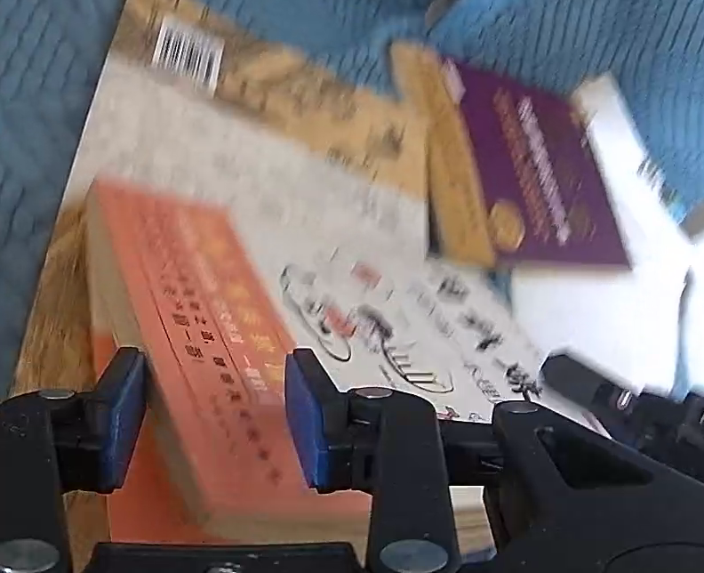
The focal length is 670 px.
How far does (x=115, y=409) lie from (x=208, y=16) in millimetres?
255

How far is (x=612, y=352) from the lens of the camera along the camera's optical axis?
1.545 feet

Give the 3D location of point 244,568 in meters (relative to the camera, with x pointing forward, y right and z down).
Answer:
(0.064, -0.010, 0.029)

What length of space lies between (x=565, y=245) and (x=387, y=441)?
1.274 feet

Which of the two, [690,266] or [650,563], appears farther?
[690,266]

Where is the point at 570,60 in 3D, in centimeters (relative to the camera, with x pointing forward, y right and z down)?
(49.7, 18.0, -17.2)

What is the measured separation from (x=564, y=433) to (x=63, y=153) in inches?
8.39

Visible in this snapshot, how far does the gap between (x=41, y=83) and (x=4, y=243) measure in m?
0.07

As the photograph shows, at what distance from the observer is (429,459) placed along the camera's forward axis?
0.09 metres

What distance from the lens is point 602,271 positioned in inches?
19.35

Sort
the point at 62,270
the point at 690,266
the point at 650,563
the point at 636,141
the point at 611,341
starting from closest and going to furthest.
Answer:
the point at 650,563 < the point at 62,270 < the point at 611,341 < the point at 636,141 < the point at 690,266

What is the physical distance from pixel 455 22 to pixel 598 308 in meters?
0.23

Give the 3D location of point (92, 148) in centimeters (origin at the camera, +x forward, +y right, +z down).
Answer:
(24.3, -10.0, -5.3)

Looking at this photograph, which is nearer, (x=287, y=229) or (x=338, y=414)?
(x=338, y=414)

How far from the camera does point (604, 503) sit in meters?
0.07

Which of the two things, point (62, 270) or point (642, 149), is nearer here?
point (62, 270)

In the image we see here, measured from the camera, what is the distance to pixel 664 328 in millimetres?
547

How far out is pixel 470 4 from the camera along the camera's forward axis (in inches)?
16.82

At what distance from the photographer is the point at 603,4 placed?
43.7 centimetres

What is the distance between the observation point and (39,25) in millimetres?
249

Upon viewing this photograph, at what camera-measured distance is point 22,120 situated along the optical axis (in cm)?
23.1

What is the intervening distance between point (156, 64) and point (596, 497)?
0.866 ft

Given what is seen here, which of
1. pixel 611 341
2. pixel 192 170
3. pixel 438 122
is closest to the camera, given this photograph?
pixel 192 170
